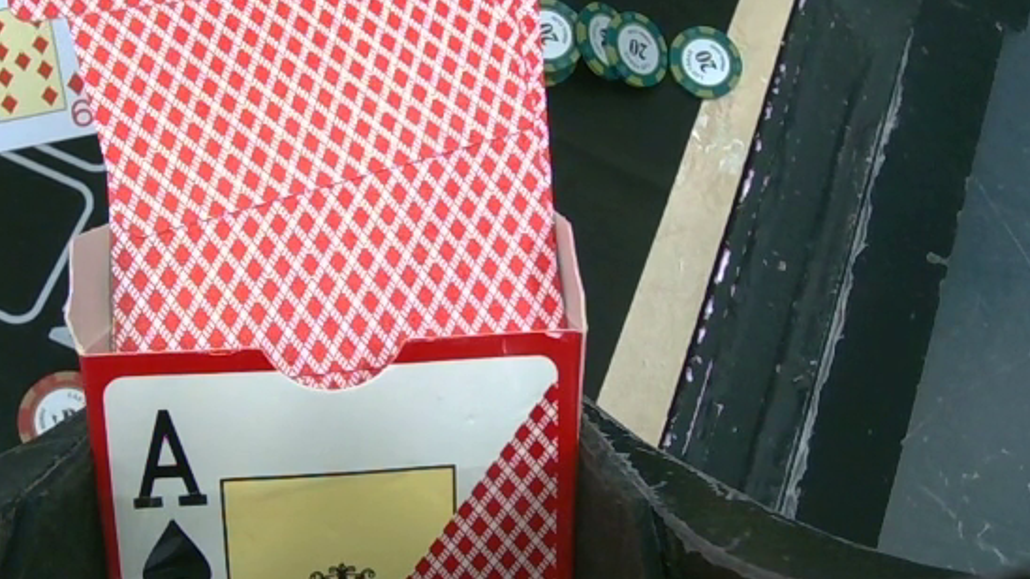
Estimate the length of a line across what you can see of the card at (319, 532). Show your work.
True size: about 5.8 cm
Opposite edges: (118, 543), (554, 520)
Size in pixels = sqrt((554 - 118)^2 + (543 - 520)^2) = 437 px
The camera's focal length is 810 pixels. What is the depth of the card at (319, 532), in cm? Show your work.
Depth = focal length * true size / size in pixels = 810 * 5.8 / 437 = 10.8 cm
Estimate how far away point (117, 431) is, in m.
0.10
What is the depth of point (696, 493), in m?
0.09
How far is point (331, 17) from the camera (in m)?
0.12
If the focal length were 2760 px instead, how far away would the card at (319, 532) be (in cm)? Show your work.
Depth = focal length * true size / size in pixels = 2760 * 5.8 / 437 = 36.6 cm
